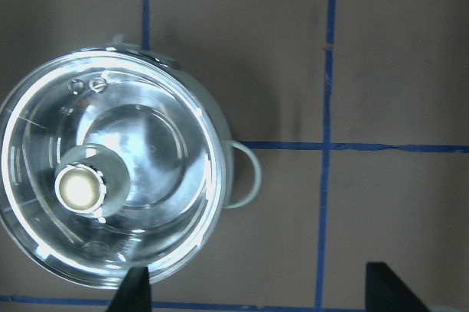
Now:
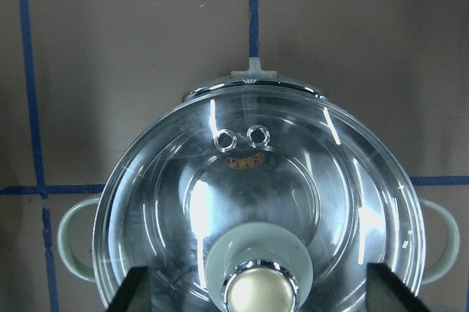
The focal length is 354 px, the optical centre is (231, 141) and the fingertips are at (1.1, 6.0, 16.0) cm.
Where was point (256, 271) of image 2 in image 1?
[83, 171]
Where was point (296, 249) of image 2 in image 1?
[117, 164]
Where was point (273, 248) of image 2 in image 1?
[101, 161]
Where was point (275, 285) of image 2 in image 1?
[92, 183]
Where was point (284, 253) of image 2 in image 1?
[108, 165]
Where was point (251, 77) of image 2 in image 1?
[113, 46]
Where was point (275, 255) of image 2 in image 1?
[100, 166]
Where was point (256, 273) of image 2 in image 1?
[83, 172]
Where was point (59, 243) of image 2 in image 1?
out of view
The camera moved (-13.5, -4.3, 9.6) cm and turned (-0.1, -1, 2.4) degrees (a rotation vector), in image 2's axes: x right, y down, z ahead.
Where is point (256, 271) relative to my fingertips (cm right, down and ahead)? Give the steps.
Same point in image 1: (83, 171)
Lens distortion: small
With the camera's turn undone = (83, 171) rotated by (0.1, 1, -2.4) degrees = (92, 176)
Disparity in x = 92 − 256 = -164 px
Pixels from centre = 92 − 231 = -139 px
Depth = (focal length × move right − pixels from centre × move ahead) ÷ disparity = (354 × (-13.5) − (-139) × 9.6) ÷ (-164) = (-4779 − (-1334.4)) ÷ (-164) = -3444.6 ÷ (-164) = 21.0 cm
Right of the camera = (x − centre x) × depth ÷ focal length = (256 − 231) × 21.0 ÷ 354 = 1.5 cm
Down from the camera = (y − centre y) × depth ÷ focal length = (271 − 141) × 21.0 ÷ 354 = 7.7 cm
From the fingertips = (right, down, depth) − fingertips = (1.5, 7.7, 21.0) − (1.1, 6.0, 16.0) = (0.4, 1.7, 5.0) cm
Between the fingers? no
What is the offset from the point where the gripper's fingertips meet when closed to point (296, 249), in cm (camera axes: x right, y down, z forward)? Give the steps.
Same point in image 1: (117, 164)
Lens distortion: small
With the camera's turn undone = (117, 164) rotated by (0.1, 1, -2.4) degrees = (125, 168)
Disparity in x = 125 − 296 = -171 px
Pixels from centre = 125 − 231 = -106 px
Depth = (focal length × move right − pixels from centre × move ahead) ÷ disparity = (354 × (-13.5) − (-106) × 9.6) ÷ (-171) = (-4779 − (-1017.6)) ÷ (-171) = -3761.4 ÷ (-171) = 22.0 cm
Right of the camera = (x − centre x) × depth ÷ focal length = (296 − 231) × 22.0 ÷ 354 = 4.0 cm
Down from the camera = (y − centre y) × depth ÷ focal length = (249 − 141) × 22.0 ÷ 354 = 6.7 cm
From the fingertips = (right, down, depth) − fingertips = (4.0, 6.7, 22.0) − (1.1, 6.0, 16.0) = (2.9, 0.7, 6.0) cm
Between the fingers? no
